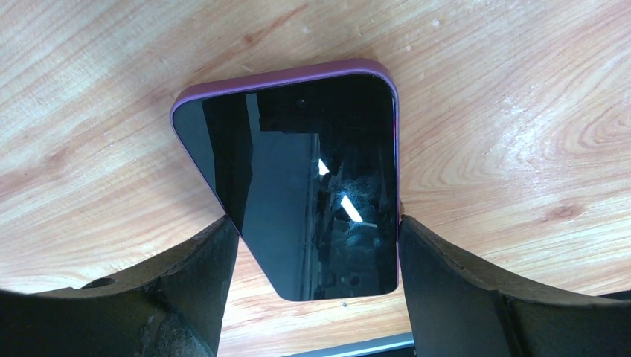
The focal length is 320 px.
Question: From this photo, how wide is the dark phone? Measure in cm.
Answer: roughly 6.9 cm

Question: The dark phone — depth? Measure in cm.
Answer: roughly 10.7 cm

